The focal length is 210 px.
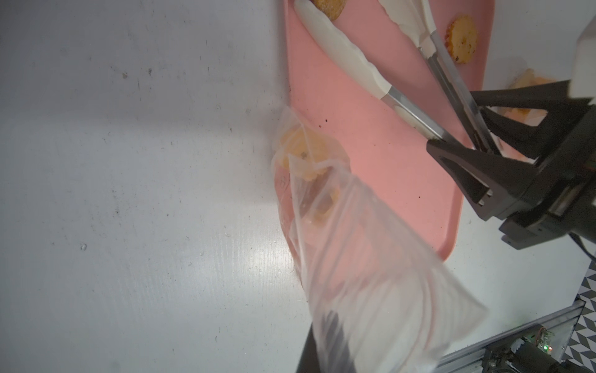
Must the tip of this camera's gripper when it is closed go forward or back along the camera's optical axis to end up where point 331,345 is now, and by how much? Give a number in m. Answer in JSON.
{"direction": "back", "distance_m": 0.023}

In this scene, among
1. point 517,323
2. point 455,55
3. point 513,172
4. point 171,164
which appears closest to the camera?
point 513,172

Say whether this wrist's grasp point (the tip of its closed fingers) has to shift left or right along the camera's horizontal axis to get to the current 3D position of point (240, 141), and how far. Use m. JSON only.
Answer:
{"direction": "left", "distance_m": 0.062}

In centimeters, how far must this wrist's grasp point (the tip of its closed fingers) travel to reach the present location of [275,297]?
15.3

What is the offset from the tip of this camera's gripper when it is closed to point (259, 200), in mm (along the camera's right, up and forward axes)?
(-49, 46, 104)

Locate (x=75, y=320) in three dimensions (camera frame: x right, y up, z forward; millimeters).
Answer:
(-195, -95, 171)

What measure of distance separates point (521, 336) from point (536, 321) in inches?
3.02

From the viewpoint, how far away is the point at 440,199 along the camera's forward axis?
0.279m

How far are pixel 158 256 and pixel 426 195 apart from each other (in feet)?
0.980

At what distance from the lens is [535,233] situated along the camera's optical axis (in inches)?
5.85

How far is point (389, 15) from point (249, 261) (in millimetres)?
259

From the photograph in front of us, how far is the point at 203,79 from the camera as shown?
0.529 feet

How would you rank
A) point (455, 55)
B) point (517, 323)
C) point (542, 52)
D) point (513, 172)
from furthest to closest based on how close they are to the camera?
point (517, 323) > point (542, 52) > point (455, 55) > point (513, 172)

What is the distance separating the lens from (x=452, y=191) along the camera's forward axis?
28.3 cm

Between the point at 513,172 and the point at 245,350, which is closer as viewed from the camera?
the point at 513,172

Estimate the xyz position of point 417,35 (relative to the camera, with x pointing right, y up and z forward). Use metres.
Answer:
(0.094, 0.133, 0.184)

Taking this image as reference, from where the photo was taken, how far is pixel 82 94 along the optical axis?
5.58 inches

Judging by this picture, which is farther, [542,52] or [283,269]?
[542,52]

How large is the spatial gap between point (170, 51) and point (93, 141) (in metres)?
0.082

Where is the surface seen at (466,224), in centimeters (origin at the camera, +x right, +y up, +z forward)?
(23.2, -3.9, 31.2)

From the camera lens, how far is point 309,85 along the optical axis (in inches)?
7.38

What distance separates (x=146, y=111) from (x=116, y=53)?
36 mm

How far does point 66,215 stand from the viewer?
0.504 feet

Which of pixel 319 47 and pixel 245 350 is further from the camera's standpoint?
pixel 245 350

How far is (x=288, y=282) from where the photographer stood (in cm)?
23.4

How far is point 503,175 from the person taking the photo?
0.148m

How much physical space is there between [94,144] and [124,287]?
0.364ft
